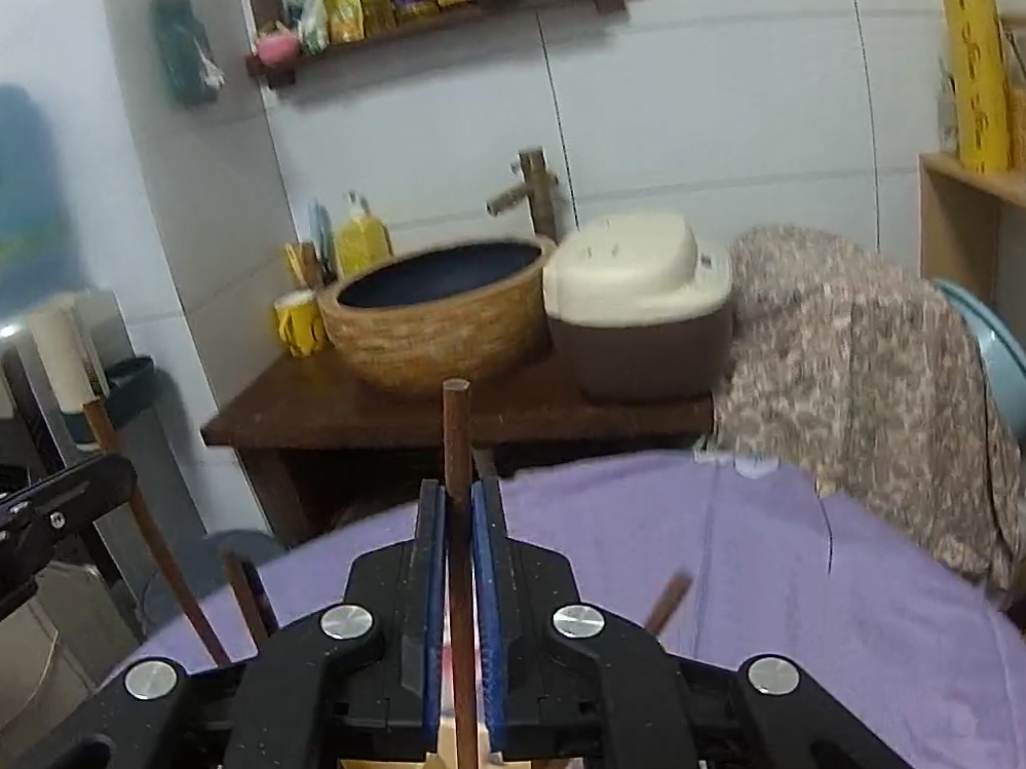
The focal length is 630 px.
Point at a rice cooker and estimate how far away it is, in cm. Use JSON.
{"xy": [640, 321], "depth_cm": 67.9}
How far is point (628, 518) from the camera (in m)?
0.542
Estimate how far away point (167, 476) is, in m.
1.104
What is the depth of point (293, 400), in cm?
101.4
